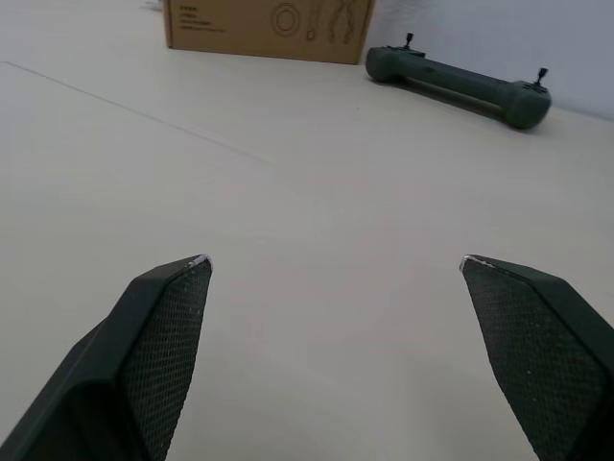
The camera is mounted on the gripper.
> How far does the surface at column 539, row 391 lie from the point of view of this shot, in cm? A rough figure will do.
7 cm
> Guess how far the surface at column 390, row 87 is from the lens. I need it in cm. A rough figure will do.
47 cm
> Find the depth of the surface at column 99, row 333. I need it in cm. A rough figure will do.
6 cm
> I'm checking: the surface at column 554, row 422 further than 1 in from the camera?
yes
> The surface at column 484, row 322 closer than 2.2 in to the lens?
no
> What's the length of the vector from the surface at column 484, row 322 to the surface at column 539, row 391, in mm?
23 mm
